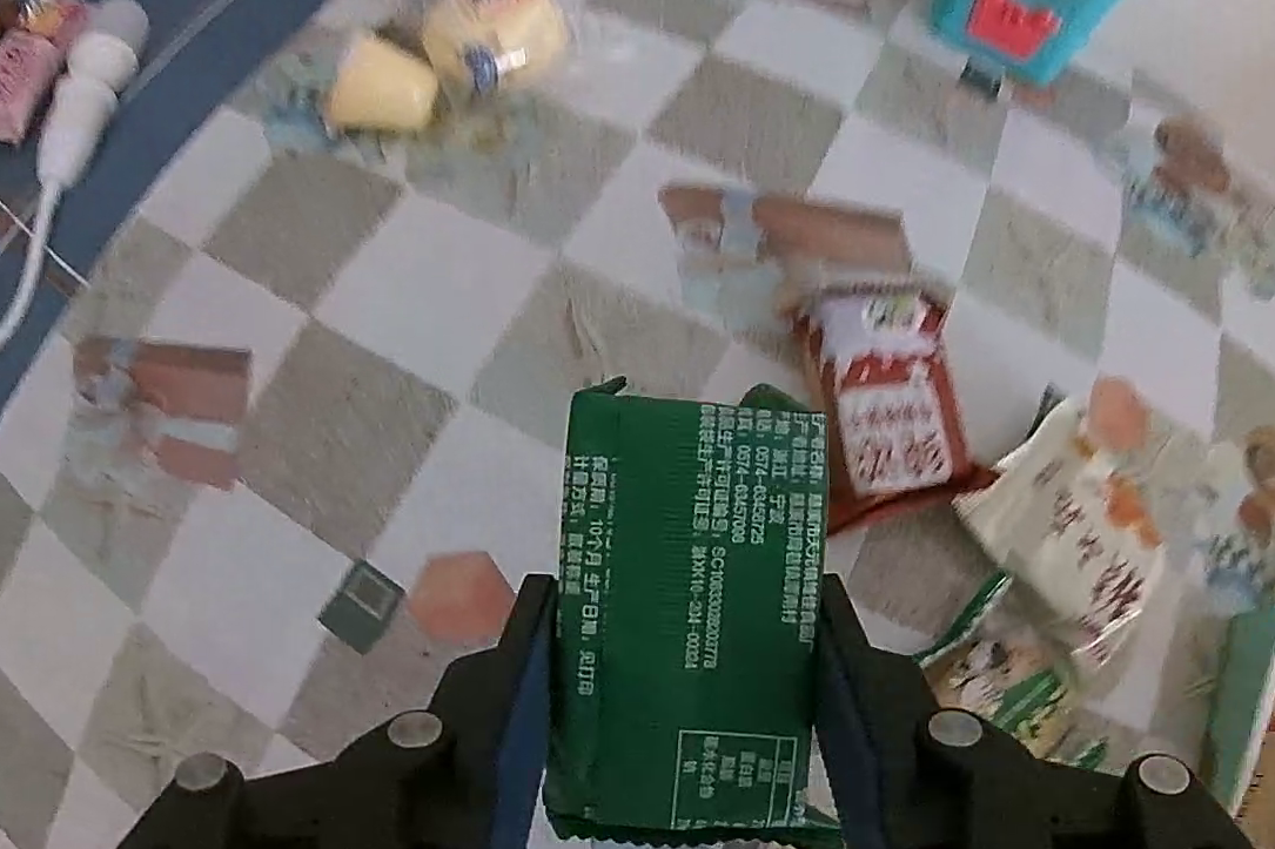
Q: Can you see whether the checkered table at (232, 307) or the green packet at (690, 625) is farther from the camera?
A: Looks like the checkered table.
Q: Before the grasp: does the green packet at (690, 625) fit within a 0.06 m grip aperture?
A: Yes
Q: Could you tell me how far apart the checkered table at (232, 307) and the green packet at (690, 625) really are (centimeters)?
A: Approximately 21.6 cm.
